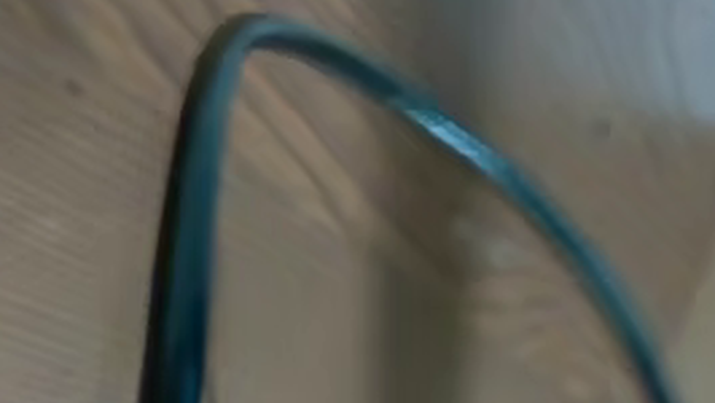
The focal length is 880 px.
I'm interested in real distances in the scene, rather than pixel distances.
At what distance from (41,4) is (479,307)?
36.9 cm

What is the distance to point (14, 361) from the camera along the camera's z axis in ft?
0.91

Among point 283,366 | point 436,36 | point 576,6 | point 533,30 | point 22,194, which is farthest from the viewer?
point 576,6

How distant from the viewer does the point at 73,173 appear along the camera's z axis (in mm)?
279

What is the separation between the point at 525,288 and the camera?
0.61 metres

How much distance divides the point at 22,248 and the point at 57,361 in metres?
0.05

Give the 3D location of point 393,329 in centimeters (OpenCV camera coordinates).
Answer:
(1.8, 6.9, 48.2)

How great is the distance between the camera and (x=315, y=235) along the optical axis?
40.1 centimetres

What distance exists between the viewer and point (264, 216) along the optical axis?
0.37 meters

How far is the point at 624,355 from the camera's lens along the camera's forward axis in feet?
2.67

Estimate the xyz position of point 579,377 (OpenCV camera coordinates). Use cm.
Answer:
(17.4, 14.4, 74.5)

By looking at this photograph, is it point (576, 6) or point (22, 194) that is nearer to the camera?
point (22, 194)

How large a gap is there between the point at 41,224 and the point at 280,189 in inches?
4.75

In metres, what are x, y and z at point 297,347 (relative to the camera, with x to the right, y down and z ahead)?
(-0.030, 0.069, 0.413)

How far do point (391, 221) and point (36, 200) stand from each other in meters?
0.22

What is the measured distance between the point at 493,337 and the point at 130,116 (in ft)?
1.17

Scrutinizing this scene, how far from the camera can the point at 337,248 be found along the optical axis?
416 mm

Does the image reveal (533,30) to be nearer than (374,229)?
No

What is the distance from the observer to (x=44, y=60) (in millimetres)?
259

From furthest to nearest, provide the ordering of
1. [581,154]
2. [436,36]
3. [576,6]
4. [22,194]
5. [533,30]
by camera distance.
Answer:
[581,154], [576,6], [533,30], [436,36], [22,194]

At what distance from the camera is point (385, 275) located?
0.46 meters

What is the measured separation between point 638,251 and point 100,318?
565mm
